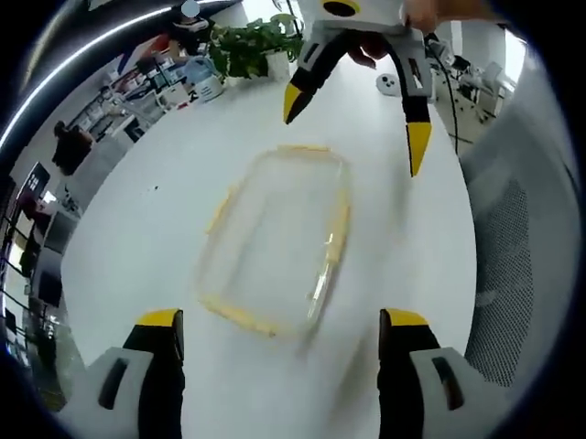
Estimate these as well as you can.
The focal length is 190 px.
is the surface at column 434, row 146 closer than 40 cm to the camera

yes

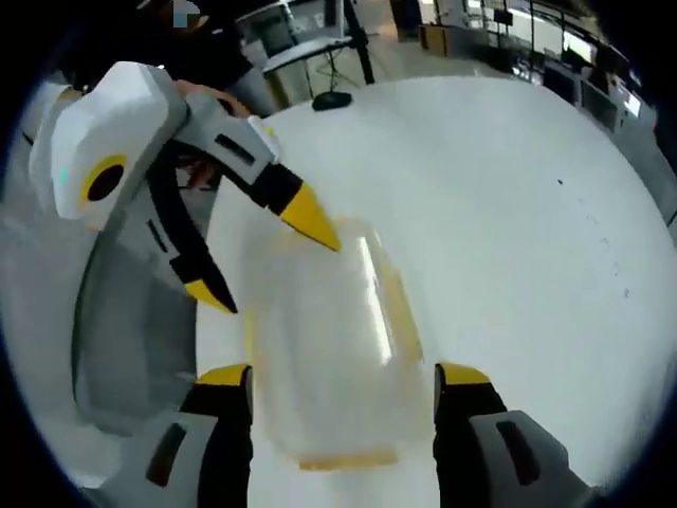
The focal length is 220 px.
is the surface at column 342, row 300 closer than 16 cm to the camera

no

